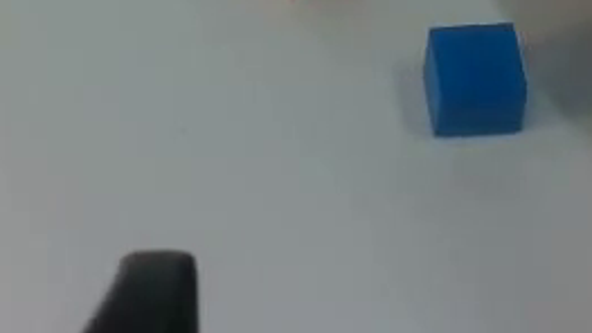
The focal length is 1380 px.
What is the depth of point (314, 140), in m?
0.470
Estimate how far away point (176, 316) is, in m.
0.133
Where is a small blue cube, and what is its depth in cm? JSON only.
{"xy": [476, 77], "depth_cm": 45.2}
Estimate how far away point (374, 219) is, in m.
0.449
